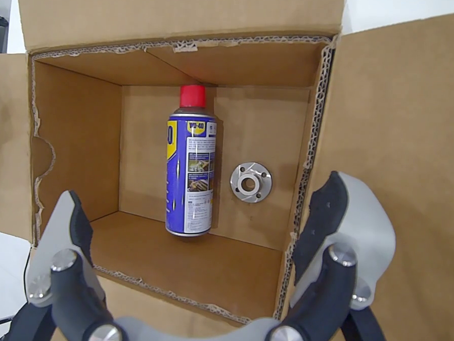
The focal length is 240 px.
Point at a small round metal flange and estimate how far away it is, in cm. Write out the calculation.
Position in the image: (251, 183)
Opposite edges: (229, 182), (272, 182)
Apparent size = 272 - 229 = 43 px
Real size ~ 5.9 cm
Distance = focal length * real size / apparent size = 240 * 5.9 / 43 = 32.9 cm
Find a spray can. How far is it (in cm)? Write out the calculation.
Position in the image: (192, 172)
Opposite edges: (189, 237), (193, 85)
Apparent size = sqrt((193 - 189)**2 + (237 - 85)**2) = 152 px
Real size ~ 19.4 cm
Distance = focal length * real size / apparent size = 240 * 19.4 / 152 = 30.6 cm
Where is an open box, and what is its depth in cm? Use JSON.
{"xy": [74, 164], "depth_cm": 33.4}
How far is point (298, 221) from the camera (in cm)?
17.6
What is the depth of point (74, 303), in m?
0.067
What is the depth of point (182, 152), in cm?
30.1
